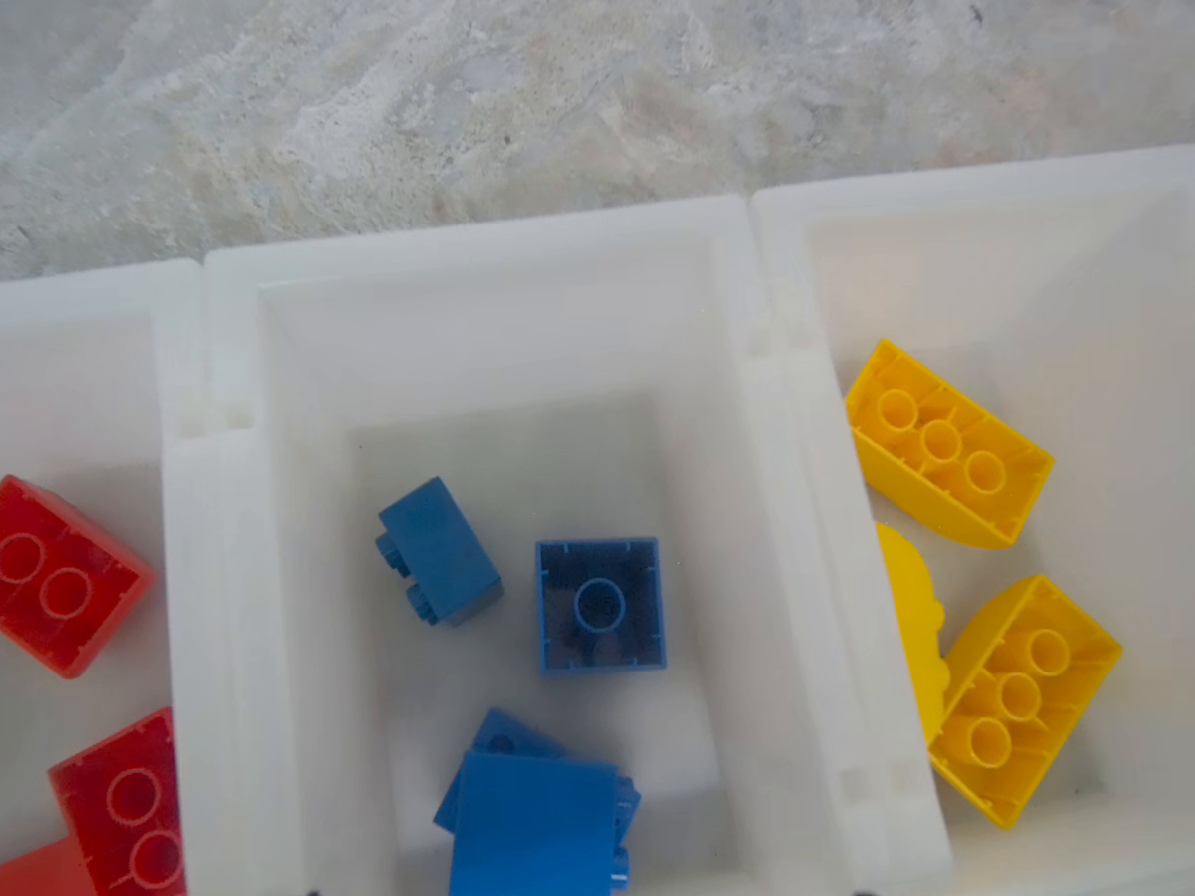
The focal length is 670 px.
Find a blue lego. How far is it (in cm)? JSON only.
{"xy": [427, 543], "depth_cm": 17.6}
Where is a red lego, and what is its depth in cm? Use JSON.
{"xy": [34, 568], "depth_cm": 18.3}
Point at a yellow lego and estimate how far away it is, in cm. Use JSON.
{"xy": [946, 460], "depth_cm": 20.3}
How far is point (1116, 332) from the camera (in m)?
0.193
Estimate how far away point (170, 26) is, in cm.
24.2
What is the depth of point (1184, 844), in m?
0.164
